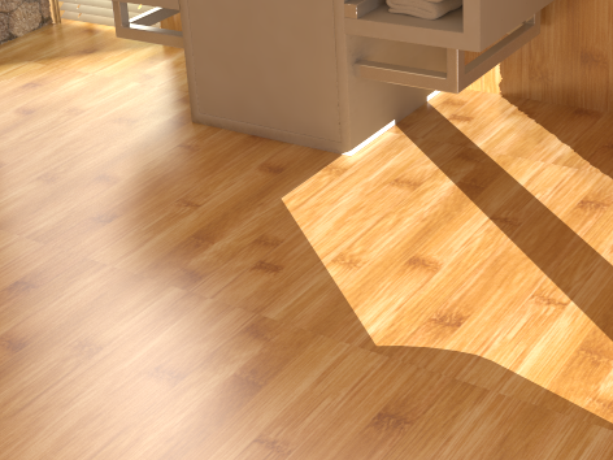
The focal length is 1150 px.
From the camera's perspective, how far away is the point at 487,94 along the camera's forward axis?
119 inches

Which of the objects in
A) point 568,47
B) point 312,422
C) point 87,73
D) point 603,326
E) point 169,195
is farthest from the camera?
point 87,73

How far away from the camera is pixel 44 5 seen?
3739mm

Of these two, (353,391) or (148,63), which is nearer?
(353,391)

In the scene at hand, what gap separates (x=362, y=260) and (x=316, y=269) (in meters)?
0.10

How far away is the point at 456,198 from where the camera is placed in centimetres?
251

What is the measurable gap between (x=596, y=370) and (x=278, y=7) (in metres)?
1.16

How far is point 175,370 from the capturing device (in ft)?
6.54

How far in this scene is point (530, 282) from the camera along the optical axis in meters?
2.19

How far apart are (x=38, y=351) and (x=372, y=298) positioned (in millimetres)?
619

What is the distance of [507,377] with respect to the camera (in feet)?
6.35

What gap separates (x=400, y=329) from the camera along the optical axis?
207 cm

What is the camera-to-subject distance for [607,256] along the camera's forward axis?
7.42 ft

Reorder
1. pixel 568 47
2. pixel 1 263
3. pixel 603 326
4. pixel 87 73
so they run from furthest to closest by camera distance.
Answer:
pixel 87 73, pixel 568 47, pixel 1 263, pixel 603 326

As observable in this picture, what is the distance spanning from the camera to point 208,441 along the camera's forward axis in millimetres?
1822

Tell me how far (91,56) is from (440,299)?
5.72 ft

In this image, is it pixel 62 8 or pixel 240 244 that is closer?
pixel 240 244

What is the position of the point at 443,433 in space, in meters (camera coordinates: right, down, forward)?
(0.21, 0.31, 1.82)

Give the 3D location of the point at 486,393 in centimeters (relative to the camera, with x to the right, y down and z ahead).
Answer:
(28, 26, 190)

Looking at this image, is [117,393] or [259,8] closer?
[117,393]

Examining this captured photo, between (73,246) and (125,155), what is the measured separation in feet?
1.51

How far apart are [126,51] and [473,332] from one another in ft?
6.02

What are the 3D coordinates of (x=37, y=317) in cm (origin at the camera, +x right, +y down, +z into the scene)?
(-51, 17, 216)
